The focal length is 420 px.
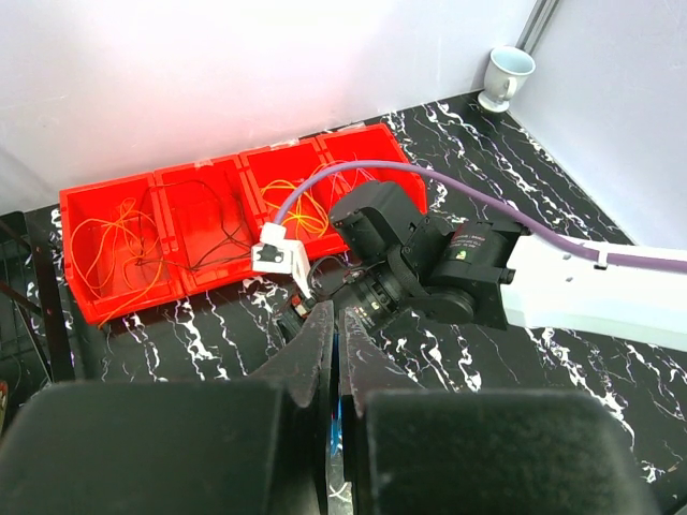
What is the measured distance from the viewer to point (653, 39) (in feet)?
2.048

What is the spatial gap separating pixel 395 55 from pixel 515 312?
553 mm

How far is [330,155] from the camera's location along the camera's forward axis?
24.77 inches

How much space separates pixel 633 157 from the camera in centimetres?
70.1

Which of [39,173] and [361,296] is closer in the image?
[361,296]

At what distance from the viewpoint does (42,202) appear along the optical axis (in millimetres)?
614

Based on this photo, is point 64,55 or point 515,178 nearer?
point 64,55

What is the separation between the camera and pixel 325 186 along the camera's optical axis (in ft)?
2.052

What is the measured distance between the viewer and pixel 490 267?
1.004 ft

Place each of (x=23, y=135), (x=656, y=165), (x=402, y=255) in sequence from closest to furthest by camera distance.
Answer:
(x=402, y=255) → (x=23, y=135) → (x=656, y=165)

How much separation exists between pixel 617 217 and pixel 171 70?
752 mm

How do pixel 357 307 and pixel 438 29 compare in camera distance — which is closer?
pixel 357 307

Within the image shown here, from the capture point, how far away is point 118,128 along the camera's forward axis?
0.574 metres

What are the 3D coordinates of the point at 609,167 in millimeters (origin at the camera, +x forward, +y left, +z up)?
(745, -475, 168)

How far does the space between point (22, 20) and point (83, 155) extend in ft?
0.606

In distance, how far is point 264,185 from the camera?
26.21 inches

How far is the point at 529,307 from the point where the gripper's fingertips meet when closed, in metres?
0.199

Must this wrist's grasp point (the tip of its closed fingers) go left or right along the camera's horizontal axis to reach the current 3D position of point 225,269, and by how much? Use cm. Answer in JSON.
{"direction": "left", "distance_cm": 15.6}

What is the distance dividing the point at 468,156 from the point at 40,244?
69.1 cm

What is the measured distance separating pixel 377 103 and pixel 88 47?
466 mm

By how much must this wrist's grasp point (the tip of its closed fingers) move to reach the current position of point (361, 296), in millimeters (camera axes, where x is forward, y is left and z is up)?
(231, -16, -13)

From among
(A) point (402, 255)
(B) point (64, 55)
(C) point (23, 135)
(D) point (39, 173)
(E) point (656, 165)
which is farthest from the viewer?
(E) point (656, 165)

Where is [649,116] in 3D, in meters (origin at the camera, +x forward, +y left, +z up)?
(0.661, -0.487, 0.232)

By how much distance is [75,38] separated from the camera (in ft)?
1.521

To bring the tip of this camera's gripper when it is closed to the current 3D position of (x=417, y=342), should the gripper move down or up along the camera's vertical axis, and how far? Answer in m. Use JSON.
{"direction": "down", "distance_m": 0.092}

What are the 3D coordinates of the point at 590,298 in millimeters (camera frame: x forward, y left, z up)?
(267, -158, -24)

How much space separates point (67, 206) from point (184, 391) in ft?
2.016
